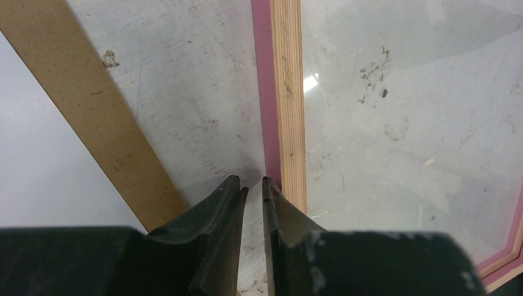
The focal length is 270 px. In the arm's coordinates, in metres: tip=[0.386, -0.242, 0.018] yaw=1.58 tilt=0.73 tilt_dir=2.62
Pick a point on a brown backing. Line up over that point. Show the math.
Brown backing: pixel (42, 31)
Where the gripper would land: (246, 177)
Offset right in the image ≈ -0.083 m
Offset up in the image ≈ 0.073 m
Image right, in the arm's axes = (cos(yaw), sin(yaw)) = (cos(1.58), sin(1.58)) = (-0.009, 1.000)
Image up, in the arm's axes = (-sin(yaw), cos(yaw)) = (-1.000, -0.009)
Move = offset right × image right + offset up × image up = -0.083 × (-0.009, 1.000) + 0.073 × (-1.000, -0.009) = (-0.072, -0.084) m
New position = tip + move = (0.386, -0.242) + (-0.072, -0.084) = (0.314, -0.326) m
Distance to move = √((-0.072)² + (-0.084)²) = 0.111 m
Lined up to begin with (within 0.02 m)? 0.111 ≥ 0.02, so no
